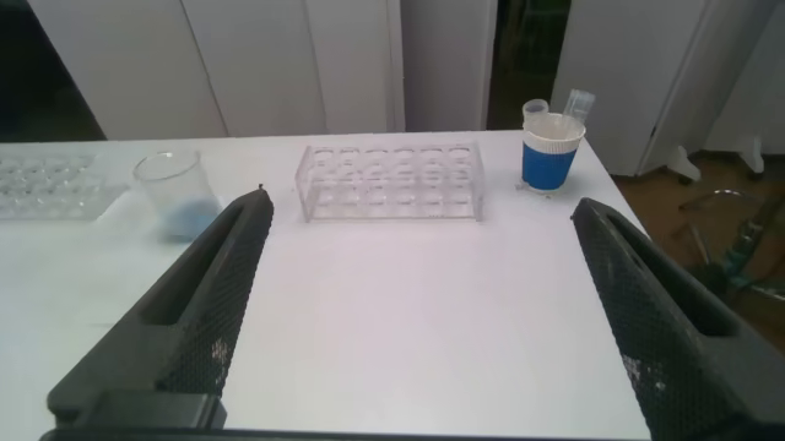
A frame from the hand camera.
[request] Along its longest axis, how long is the blue-banded white paper cup? Use centimetres. Digits only.
[reply] 10.2
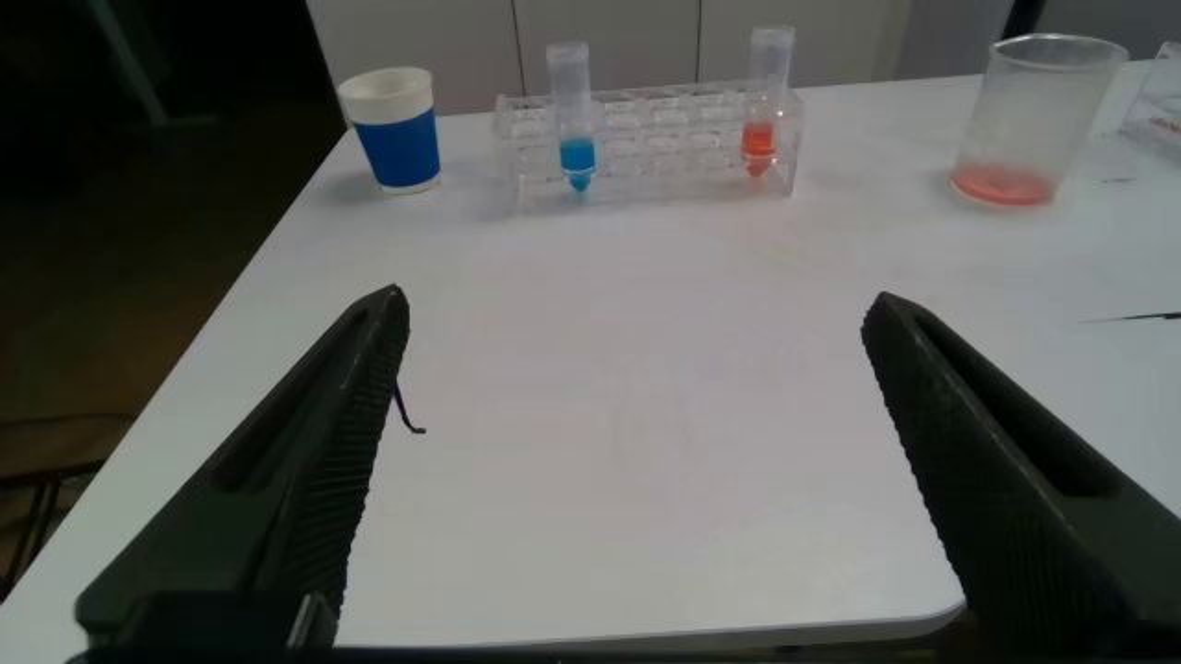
[request] Along its longest axis, how long is the blue-banded paper cup? Use centimetres. Digits only.
[reply] 10.7
